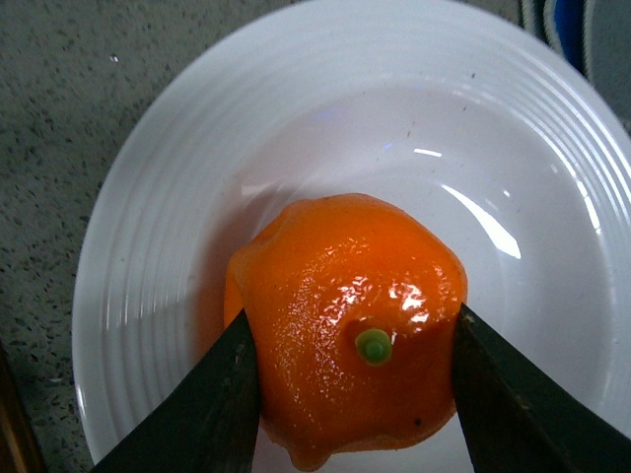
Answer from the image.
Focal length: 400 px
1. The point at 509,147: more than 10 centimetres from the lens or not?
Yes.
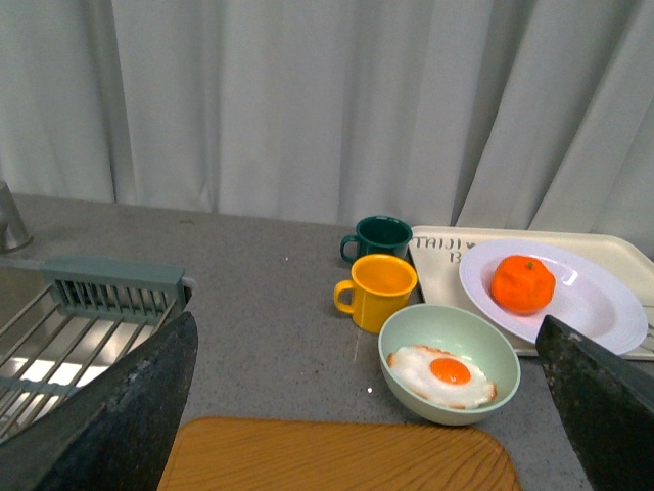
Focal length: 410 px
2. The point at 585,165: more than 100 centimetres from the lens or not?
No.
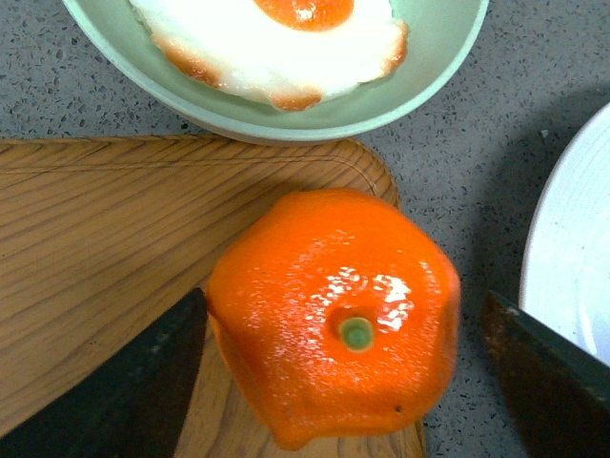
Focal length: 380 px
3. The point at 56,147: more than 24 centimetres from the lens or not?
No.
